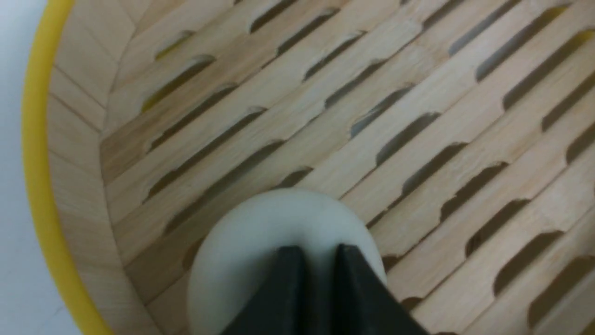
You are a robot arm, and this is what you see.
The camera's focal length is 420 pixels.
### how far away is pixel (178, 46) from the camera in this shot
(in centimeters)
15.9 centimeters

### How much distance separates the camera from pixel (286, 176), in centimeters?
14.2 centimeters

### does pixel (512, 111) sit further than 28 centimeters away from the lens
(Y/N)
N

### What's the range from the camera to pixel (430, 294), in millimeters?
127 millimeters

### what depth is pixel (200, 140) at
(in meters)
0.148 meters

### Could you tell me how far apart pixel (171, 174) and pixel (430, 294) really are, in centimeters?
9.3 centimeters

